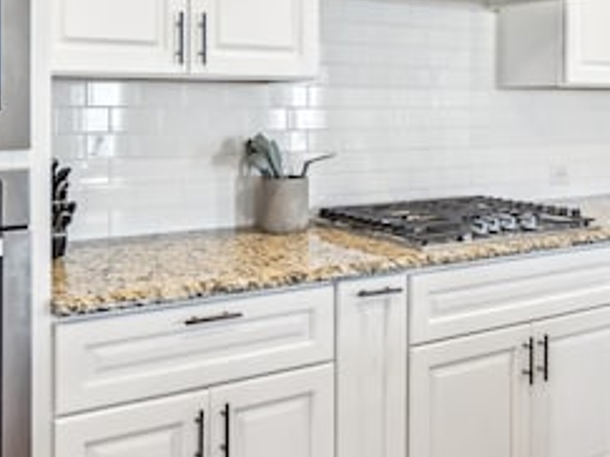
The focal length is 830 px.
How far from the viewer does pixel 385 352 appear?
226 cm

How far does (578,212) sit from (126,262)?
172 cm

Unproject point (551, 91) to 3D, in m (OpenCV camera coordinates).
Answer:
(1.03, -0.58, 3.46)

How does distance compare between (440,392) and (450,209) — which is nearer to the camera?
(440,392)

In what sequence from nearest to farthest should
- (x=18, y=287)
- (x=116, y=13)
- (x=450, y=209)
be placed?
(x=18, y=287)
(x=116, y=13)
(x=450, y=209)

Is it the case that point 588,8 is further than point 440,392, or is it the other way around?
point 588,8

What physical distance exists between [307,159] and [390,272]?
71 cm

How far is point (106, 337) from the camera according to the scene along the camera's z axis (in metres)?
1.84

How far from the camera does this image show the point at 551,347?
8.64 ft

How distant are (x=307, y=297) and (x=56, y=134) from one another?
87 centimetres

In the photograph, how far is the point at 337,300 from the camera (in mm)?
2162

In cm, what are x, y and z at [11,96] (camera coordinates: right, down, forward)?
(-59, -27, 162)

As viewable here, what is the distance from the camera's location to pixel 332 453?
7.25 feet

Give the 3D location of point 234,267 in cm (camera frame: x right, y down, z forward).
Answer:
(-18, 9, 209)

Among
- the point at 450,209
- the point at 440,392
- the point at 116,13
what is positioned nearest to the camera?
the point at 116,13

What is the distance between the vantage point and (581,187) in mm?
3632

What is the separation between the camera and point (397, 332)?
228 centimetres

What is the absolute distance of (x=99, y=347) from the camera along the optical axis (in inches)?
72.2

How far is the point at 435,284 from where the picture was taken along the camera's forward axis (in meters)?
2.33

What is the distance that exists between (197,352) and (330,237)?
2.26 ft

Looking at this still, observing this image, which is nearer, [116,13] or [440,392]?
[116,13]

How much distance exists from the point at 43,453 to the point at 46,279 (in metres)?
0.36

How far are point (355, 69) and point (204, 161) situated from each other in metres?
0.67
